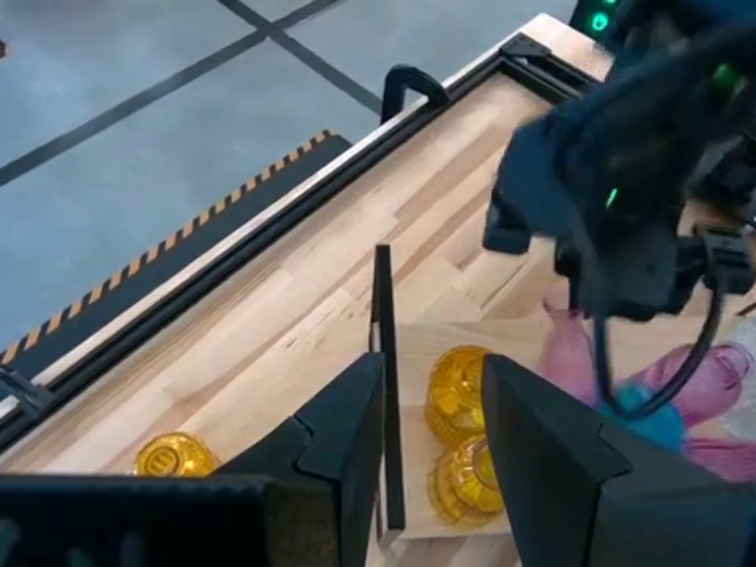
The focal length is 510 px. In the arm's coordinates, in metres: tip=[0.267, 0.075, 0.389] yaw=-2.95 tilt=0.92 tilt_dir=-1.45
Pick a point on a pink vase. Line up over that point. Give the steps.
Pink vase: at (753, 455)
Spot straight below the gripper: (370, 555)
Gap right in the picture ≈ 0.310 m
Gap up in the picture ≈ 0.064 m
Picture right, in the arm's axes = (cos(yaw), sin(yaw)) = (cos(-2.95), sin(-2.95)) = (-0.982, -0.190)
Picture up, in the arm's axes = (-sin(yaw), cos(yaw)) = (0.190, -0.982)
Move = gap right × picture right + gap up × picture up = 0.310 × (-0.982, -0.190) + 0.064 × (0.190, -0.982) = (-0.292, -0.122) m
New position = tip + move = (0.267, 0.075) + (-0.292, -0.122) = (-0.025, -0.047) m
Length of the move = √((-0.292)² + (-0.122)²) = 0.316 m
Lined up before the move (within 0.02 m)? 0.316 ≥ 0.02, so no
